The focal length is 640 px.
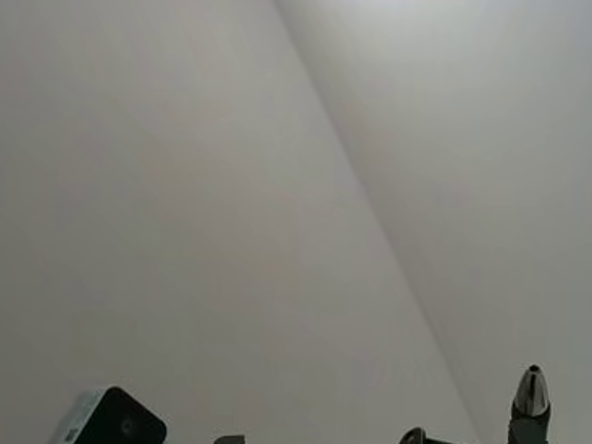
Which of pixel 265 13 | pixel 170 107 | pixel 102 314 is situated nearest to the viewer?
pixel 102 314

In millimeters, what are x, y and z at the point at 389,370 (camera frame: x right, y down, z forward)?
(138, 220, 921)

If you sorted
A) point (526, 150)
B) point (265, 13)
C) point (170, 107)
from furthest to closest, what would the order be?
point (265, 13), point (170, 107), point (526, 150)

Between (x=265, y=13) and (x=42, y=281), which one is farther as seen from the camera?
(x=265, y=13)

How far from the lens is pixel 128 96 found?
32.55 inches

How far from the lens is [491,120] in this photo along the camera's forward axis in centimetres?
71.6

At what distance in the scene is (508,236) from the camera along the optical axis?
762 mm

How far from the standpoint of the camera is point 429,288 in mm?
1001

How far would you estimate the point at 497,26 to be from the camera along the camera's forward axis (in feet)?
2.157

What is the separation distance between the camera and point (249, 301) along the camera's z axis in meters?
0.841

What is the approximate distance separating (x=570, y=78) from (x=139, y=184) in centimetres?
50.9

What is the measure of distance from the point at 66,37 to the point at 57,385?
409mm

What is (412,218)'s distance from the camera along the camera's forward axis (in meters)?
0.965

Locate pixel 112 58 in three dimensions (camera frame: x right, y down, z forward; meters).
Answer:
(-0.226, -0.201, 0.827)

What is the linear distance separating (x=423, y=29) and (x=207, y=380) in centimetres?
49.9

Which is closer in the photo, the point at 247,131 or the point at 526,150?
the point at 526,150

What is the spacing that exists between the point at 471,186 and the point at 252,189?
0.294 m

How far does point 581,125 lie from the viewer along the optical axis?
1.985ft

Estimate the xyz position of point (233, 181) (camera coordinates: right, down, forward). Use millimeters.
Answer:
(-82, -53, 871)

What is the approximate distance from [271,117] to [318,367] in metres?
0.359

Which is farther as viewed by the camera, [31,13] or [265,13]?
[265,13]

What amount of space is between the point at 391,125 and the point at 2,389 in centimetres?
58.8

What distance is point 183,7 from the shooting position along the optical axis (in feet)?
2.940
